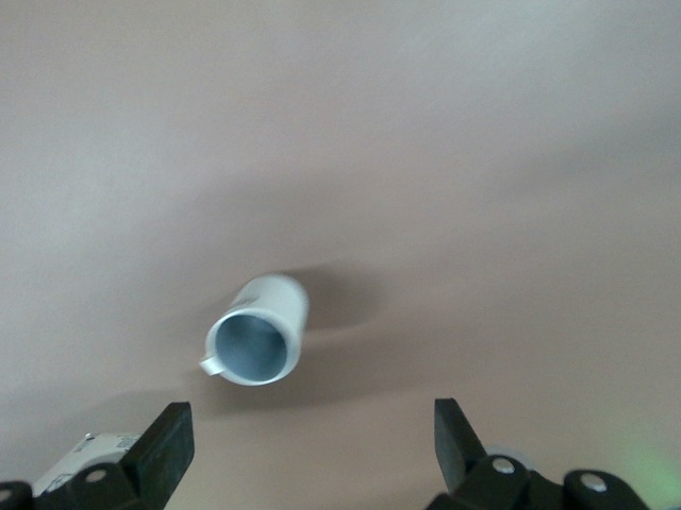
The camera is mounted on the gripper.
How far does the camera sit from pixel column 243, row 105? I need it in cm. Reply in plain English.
Pixel column 243, row 105 lies at roughly 41 cm from the camera.
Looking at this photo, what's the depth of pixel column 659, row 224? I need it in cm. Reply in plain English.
The range from the camera to pixel column 659, row 224 is 42 cm.
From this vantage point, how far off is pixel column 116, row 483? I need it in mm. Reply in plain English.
Pixel column 116, row 483 appears at a camera distance of 100 mm.
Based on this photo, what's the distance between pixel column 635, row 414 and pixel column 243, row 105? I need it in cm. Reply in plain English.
The distance separating pixel column 635, row 414 and pixel column 243, row 105 is roughly 58 cm.
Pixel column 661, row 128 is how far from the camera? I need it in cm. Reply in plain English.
From where the picture was taken, pixel column 661, row 128 is about 39 cm away.
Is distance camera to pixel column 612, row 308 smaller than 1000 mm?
yep
